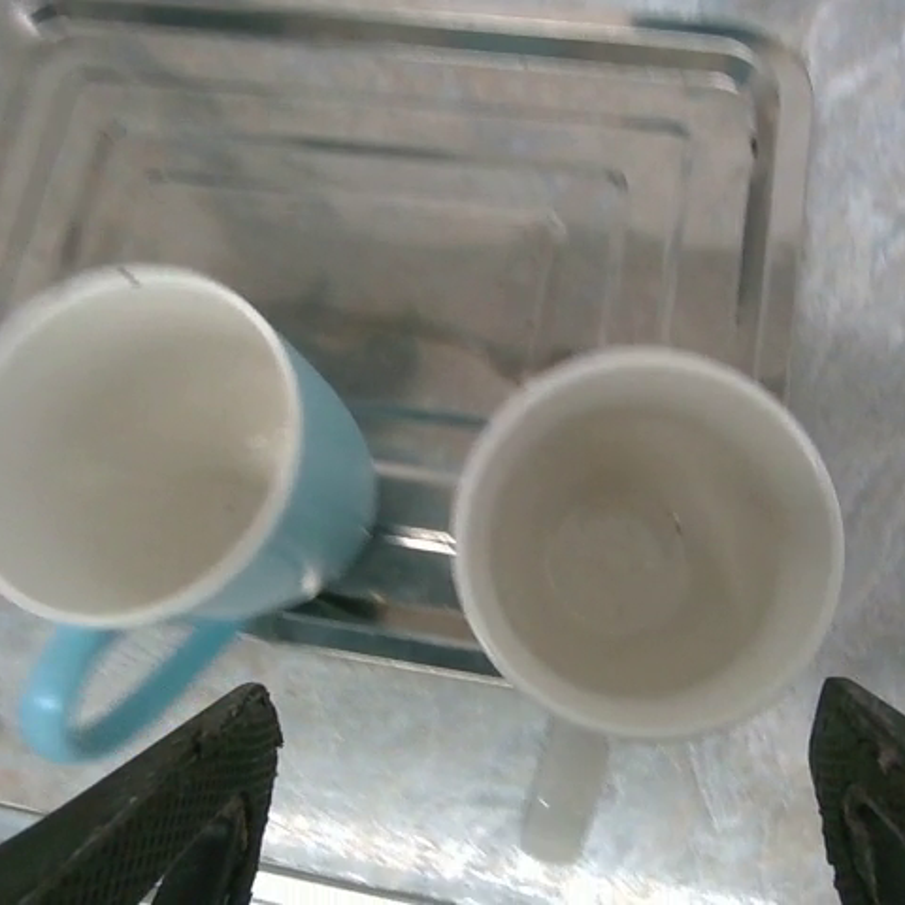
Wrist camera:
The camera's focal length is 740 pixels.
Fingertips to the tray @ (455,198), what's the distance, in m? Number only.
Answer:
0.240
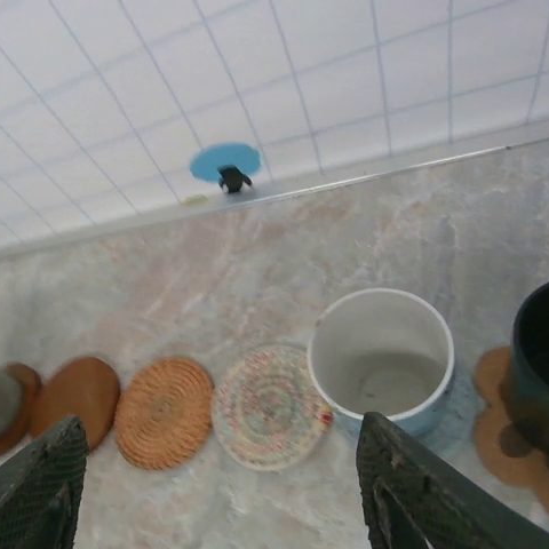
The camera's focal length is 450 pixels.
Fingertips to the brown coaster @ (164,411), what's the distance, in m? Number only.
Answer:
0.343
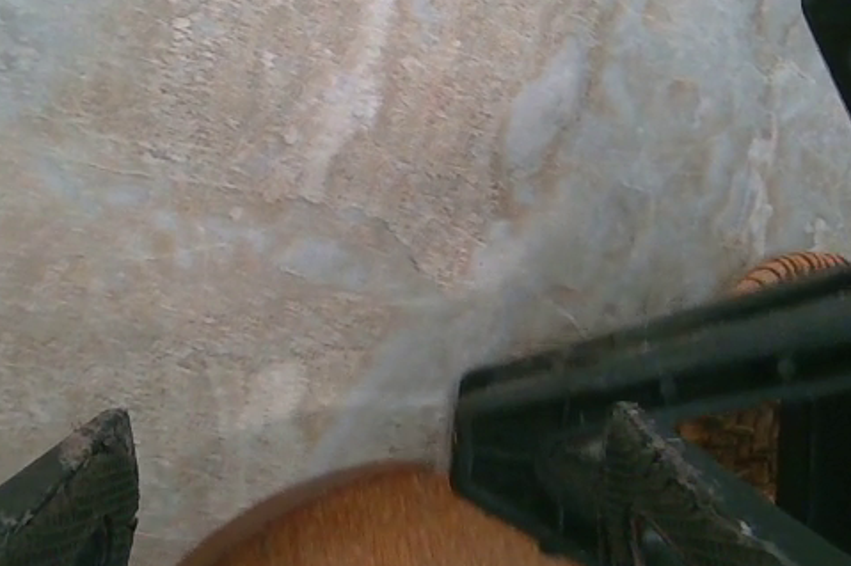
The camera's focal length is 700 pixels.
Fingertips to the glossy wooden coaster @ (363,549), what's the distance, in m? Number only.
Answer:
0.024
